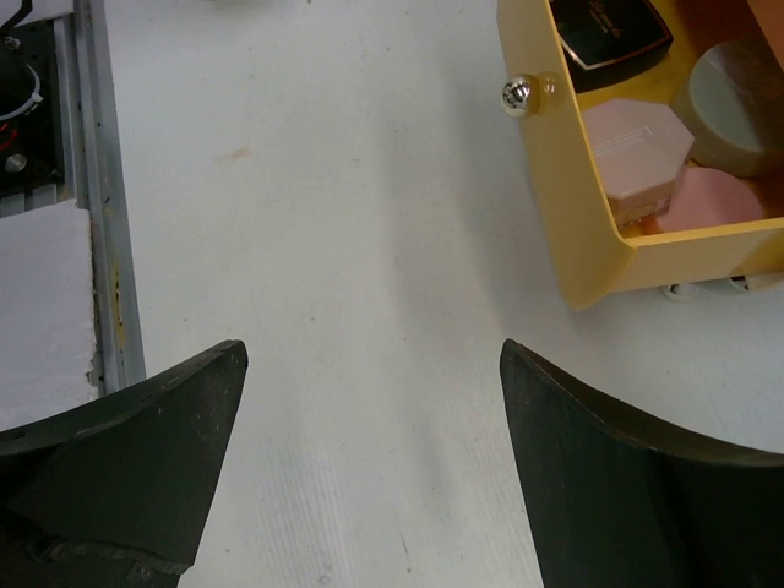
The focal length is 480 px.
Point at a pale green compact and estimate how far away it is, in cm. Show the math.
Pixel: (735, 91)
Opposite edges: (727, 42), (727, 173)
Span in the image = 173 - 42 = 131 px
True span ≈ 7.5 cm
Depth = focal length * true span / span in the image = 480 * 7.5 / 131 = 27.5 cm
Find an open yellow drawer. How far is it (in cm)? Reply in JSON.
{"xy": [570, 208], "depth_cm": 22.9}
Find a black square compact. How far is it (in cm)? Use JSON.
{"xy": [609, 31], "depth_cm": 28.8}
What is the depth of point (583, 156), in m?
0.205
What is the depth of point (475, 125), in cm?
41.4
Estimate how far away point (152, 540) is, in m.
0.094
